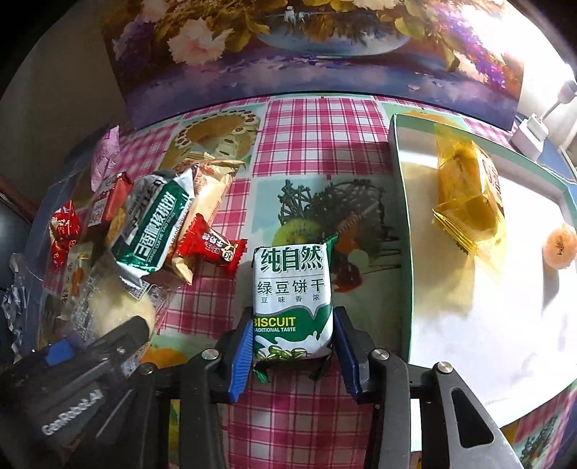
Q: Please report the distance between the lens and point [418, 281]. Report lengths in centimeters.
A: 12.3 centimetres
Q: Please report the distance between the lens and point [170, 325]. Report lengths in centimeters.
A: 13.6 centimetres
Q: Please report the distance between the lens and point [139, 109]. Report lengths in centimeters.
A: 22.1 centimetres
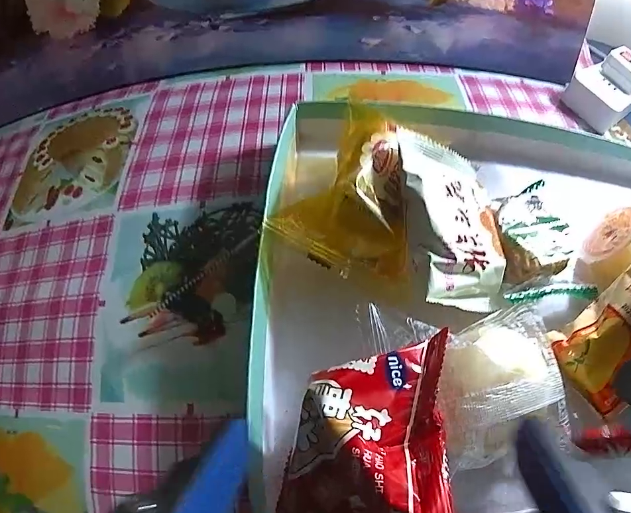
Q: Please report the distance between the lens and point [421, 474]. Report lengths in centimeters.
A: 9.5 centimetres
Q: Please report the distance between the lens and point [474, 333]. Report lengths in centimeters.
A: 15.2 centimetres
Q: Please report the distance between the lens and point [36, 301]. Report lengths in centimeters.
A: 21.8 centimetres
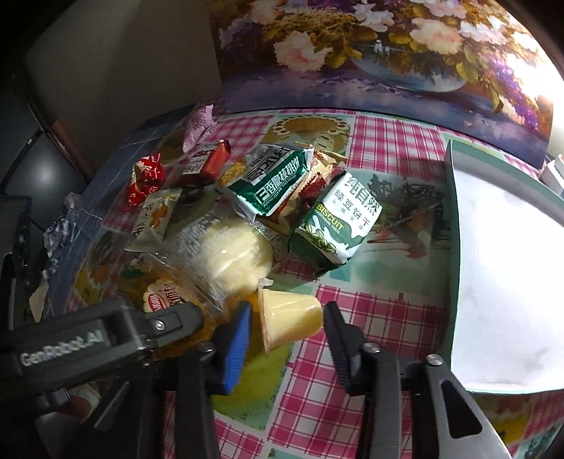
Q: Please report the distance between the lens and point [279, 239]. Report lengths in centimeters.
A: 15.2 centimetres
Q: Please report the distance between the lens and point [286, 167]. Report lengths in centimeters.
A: 14.6 centimetres
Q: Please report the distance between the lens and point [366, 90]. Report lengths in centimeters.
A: 23.3 centimetres
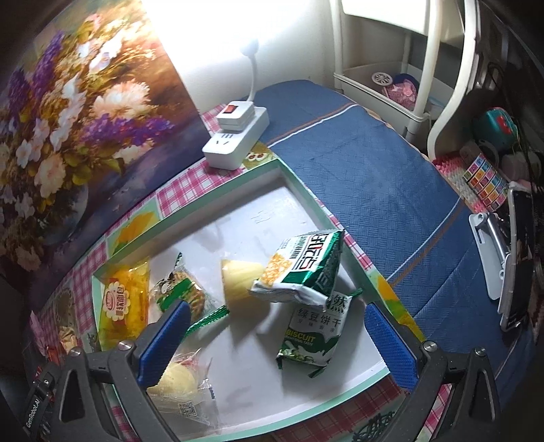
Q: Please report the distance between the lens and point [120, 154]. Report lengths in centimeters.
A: 21.3 centimetres
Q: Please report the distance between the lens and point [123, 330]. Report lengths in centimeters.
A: 15.8 centimetres
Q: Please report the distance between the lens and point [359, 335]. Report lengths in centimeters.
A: 16.0 centimetres
